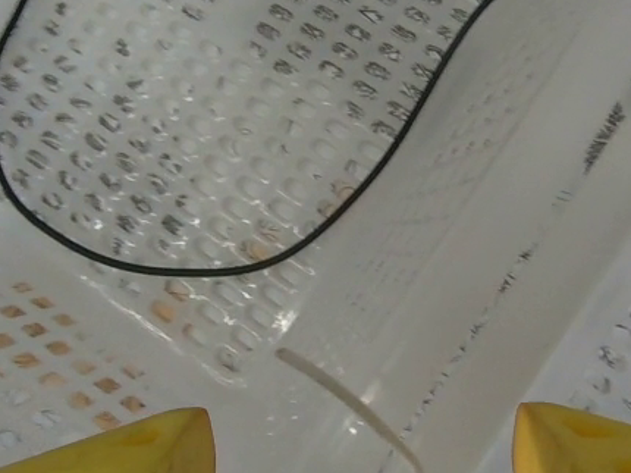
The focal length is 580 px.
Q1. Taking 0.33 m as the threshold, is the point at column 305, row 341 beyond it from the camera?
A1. No.

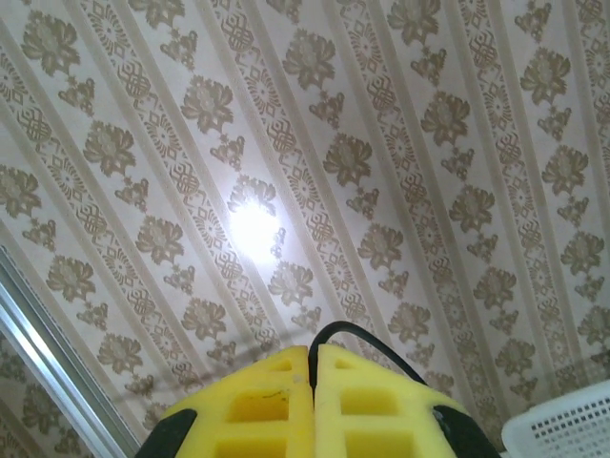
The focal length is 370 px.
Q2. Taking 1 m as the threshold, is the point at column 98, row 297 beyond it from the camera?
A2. No.

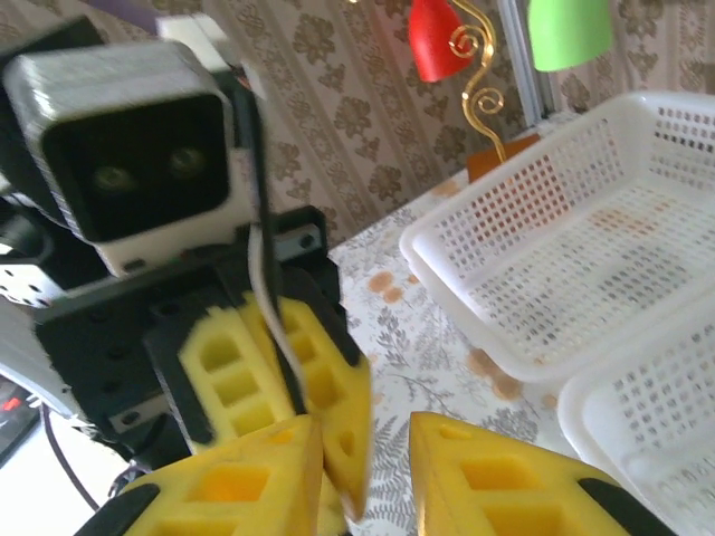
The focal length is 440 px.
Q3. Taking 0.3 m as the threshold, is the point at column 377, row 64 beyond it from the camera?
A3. Yes.

